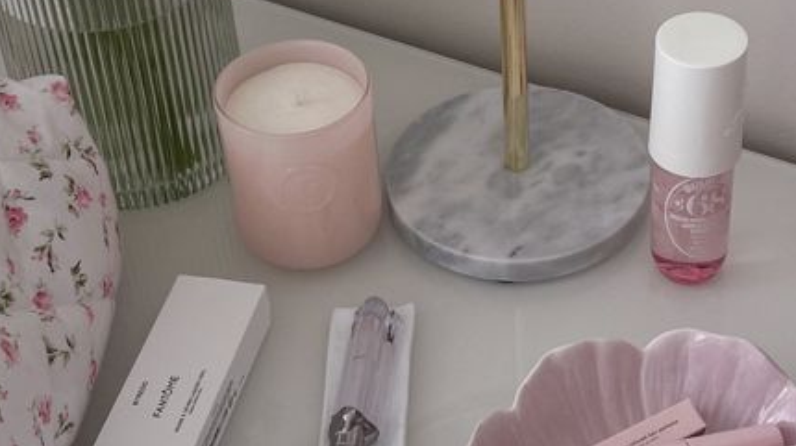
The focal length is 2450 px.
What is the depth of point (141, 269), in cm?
102.9
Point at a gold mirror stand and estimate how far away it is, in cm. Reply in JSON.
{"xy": [517, 126], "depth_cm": 104.3}
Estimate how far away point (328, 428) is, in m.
0.944
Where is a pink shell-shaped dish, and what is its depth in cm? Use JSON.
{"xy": [722, 398], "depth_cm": 94.1}
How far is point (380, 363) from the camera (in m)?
0.972
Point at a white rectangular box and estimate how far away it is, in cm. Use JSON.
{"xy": [163, 428], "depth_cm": 92.8}
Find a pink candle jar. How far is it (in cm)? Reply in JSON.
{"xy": [300, 152], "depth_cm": 97.8}
